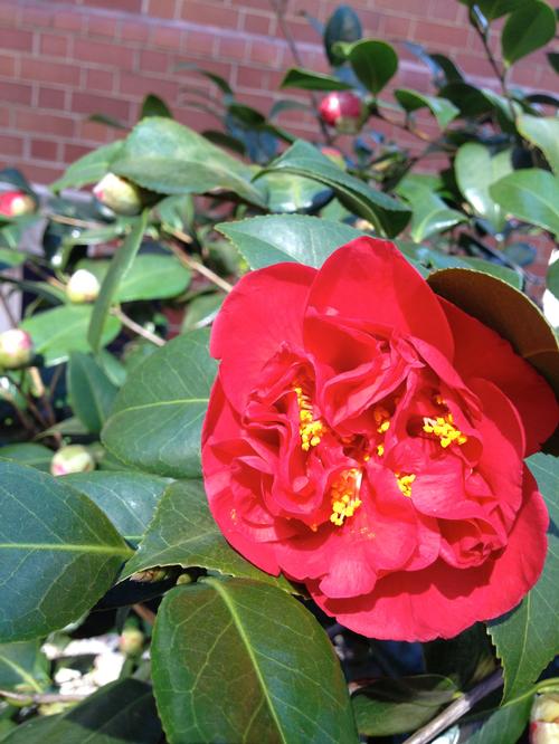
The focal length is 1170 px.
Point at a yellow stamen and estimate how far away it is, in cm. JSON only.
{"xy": [346, 496], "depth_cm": 33.4}
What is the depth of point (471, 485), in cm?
32.1
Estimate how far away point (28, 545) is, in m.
0.343
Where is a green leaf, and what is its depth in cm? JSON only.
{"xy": [191, 539], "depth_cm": 33.9}
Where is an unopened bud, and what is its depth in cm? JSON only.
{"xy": [119, 194], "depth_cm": 48.8}
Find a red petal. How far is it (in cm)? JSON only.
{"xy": [449, 588], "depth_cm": 32.7}
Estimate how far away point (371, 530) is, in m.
0.331
